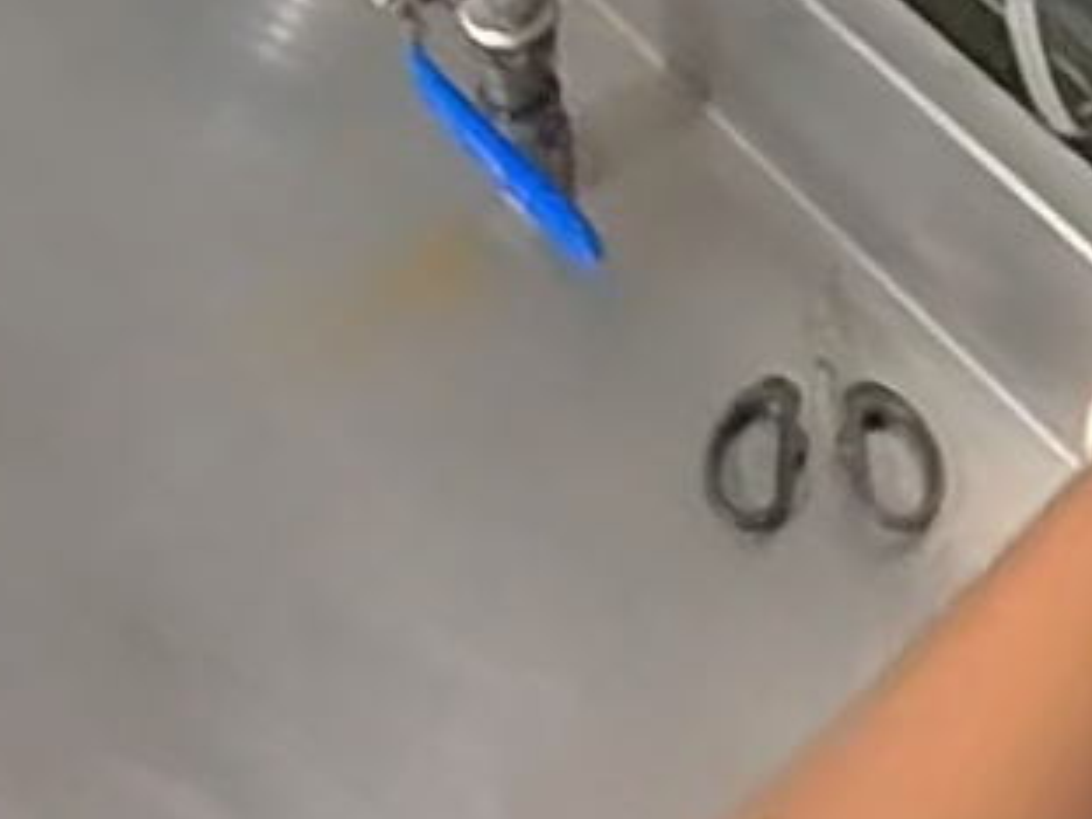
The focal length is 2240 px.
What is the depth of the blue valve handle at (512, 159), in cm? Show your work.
Edges: (409, 61), (602, 260)
Real span ≈ 7.6 cm
Span in the image = √((602 − 409)² + (260 − 61)²) = 277 px
Distance from the camera = focal length × real span / span in the image = 2240 × 7.6 / 277 = 61.5 cm
